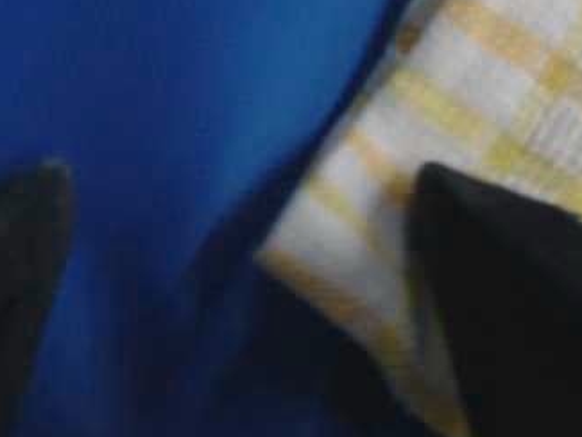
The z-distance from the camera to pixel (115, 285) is 15.1 centimetres.
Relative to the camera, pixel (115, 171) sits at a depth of 15.4 centimetres.
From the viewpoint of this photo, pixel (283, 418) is 14.7 centimetres away.
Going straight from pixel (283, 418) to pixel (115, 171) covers 4.0 centimetres.
